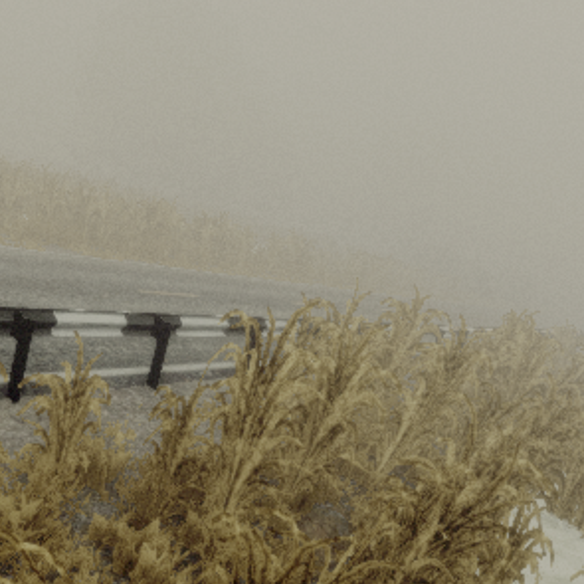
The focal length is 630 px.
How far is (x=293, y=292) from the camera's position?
20.6 meters

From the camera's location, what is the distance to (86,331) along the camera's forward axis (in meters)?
7.23

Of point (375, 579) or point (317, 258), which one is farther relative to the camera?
point (317, 258)

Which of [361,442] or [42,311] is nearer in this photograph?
[42,311]

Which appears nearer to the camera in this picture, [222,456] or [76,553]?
[76,553]

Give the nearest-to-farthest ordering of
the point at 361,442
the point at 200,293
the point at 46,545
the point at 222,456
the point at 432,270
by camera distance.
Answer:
the point at 46,545
the point at 222,456
the point at 361,442
the point at 200,293
the point at 432,270

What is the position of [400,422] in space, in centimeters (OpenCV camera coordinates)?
(123, 152, 721)

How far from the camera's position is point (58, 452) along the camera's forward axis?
15.1ft

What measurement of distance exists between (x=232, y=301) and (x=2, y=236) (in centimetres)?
649

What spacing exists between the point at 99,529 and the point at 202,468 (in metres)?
0.89

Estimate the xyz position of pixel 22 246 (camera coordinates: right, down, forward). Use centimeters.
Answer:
(-673, -108, 1566)

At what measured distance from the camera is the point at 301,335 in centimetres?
756

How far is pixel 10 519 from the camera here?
3603 mm

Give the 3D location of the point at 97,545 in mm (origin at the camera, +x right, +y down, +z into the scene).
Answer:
(-1426, 1854, 4387)

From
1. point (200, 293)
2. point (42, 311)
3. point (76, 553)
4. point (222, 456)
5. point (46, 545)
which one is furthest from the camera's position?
point (200, 293)

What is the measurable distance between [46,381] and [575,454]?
23.3ft

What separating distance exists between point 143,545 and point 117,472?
145cm

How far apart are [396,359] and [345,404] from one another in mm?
4305

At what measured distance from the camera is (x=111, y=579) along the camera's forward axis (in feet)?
12.9
